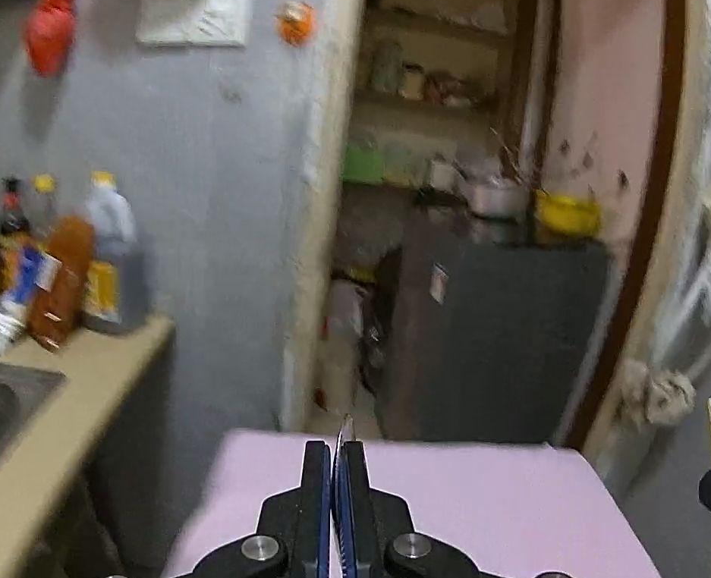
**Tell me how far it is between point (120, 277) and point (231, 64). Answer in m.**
A straight line from point (120, 277) to point (231, 64) would be 0.367 metres long.

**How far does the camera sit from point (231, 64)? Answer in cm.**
Point (231, 64) lies at roughly 64.4 centimetres from the camera.

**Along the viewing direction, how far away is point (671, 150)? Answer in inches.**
Seen from the camera, point (671, 150) lies at a depth of 30.6 inches.

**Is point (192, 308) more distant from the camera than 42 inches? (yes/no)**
No

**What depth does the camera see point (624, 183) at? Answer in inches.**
Seen from the camera, point (624, 183) lies at a depth of 47.0 inches.

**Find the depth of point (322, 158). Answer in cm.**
Along the camera's viewing axis, point (322, 158) is 71.7 centimetres out.

